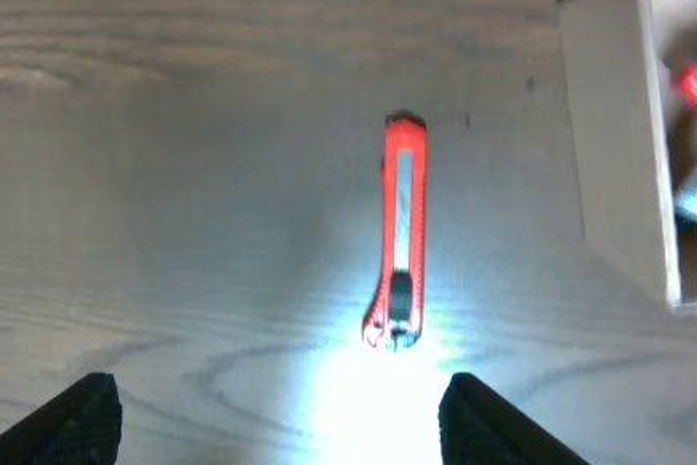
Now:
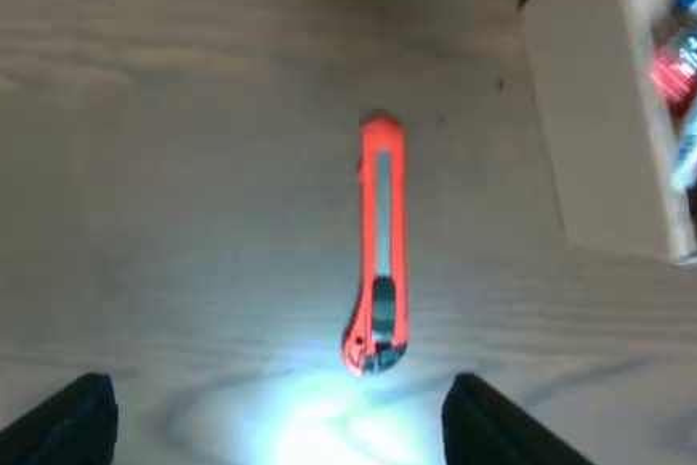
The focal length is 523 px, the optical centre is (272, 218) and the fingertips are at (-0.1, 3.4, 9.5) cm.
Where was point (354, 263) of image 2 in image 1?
[375, 255]
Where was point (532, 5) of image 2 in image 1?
[570, 7]
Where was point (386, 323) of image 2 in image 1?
[403, 312]
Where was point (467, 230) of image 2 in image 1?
[485, 228]
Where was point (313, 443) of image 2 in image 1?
[336, 406]
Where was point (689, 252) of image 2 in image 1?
[681, 297]
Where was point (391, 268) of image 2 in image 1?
[409, 263]
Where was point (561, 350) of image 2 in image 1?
[570, 342]
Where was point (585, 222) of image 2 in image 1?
[602, 233]
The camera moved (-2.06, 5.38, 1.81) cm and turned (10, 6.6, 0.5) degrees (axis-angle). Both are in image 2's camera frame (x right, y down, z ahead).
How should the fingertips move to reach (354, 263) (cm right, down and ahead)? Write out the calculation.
Same point in image 1: (375, 255)
Lens distortion: small
With the camera's turn undone = (375, 255) rotated by (-10, -6.6, -0.5) degrees = (316, 347)
Shift in y = 347 - 263 = 84 px
Pixels from centre = 347 - 218 = 129 px
Depth = (focal length · move down - pixels from centre · move ahead) / shift = (523 · 5.38 - 129 · 1.81) / 84 = (2813.74 - 233.49) / 84 = 2580.25 / 84 = 30.7 cm
Right of the camera = (x - centre x) · depth / focal length = (354 - 272) · 30.7 / 523 = 4.8 cm
Down from the camera = (y - centre y) · depth / focal length = (263 - 218) · 30.7 / 523 = 2.6 cm
Offset = (right, down, depth) - fingertips = (4.8, 2.6, 30.7) - (-0.1, 3.4, 9.5) = (4.9, -0.8, 21.2) cm
Would the fingertips close on that exact spot? no
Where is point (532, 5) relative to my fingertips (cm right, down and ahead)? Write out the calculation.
Same point in image 1: (570, 7)
Lens distortion: small
With the camera's turn undone = (570, 7) rotated by (-10, -6.6, -0.5) degrees = (481, 113)
Shift in y = 113 - 5 = 108 px
Pixels from centre = 113 - 218 = -105 px
Depth = (focal length · move down - pixels from centre · move ahead) / shift = (523 · 5.38 - (-105) · 1.81) / 108 = (2813.74 - (-190.05)) / 108 = 3003.79 / 108 = 27.8 cm
Right of the camera ≈ 14.0 cm
Down from the camera ≈ -11.4 cm
Offset = (right, down, depth) - fingertips = (14.0, -11.4, 27.8) - (-0.1, 3.4, 9.5) = (14.1, -14.8, 18.3) cm
Would the fingertips close on that exact spot? no
